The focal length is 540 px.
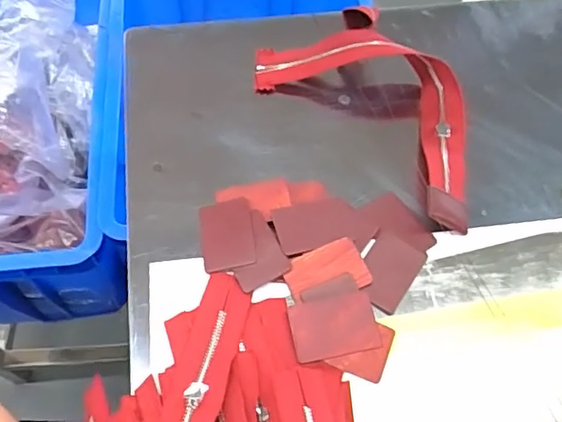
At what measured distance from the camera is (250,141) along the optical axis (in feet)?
1.369

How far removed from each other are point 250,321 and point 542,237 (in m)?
0.211

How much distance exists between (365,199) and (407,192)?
3.2cm

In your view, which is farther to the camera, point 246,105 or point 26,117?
point 26,117

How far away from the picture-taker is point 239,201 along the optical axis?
384 mm

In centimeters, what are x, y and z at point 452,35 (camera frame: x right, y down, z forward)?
(15.5, -15.8, 48.9)

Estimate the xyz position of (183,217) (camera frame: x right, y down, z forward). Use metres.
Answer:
(-0.068, 0.004, 0.379)

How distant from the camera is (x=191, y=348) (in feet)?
1.078

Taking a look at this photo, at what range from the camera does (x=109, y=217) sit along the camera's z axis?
582mm

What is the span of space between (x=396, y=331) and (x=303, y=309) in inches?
2.33

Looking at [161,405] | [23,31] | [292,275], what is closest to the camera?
[161,405]

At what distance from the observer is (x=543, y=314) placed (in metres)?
0.349

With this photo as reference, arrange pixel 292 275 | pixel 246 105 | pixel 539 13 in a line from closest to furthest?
1. pixel 292 275
2. pixel 246 105
3. pixel 539 13

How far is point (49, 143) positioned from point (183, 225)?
1.342ft

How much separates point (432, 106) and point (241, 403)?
0.886 ft

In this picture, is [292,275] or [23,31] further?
[23,31]

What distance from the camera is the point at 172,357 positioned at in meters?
0.326

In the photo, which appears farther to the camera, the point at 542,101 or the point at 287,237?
the point at 542,101

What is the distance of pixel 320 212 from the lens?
0.380 meters

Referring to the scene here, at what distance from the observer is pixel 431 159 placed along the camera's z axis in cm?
41.0

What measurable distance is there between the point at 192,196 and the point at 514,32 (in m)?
0.327

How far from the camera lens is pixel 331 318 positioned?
33.5 cm

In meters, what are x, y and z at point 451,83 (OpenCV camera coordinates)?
(0.133, -0.100, 0.425)
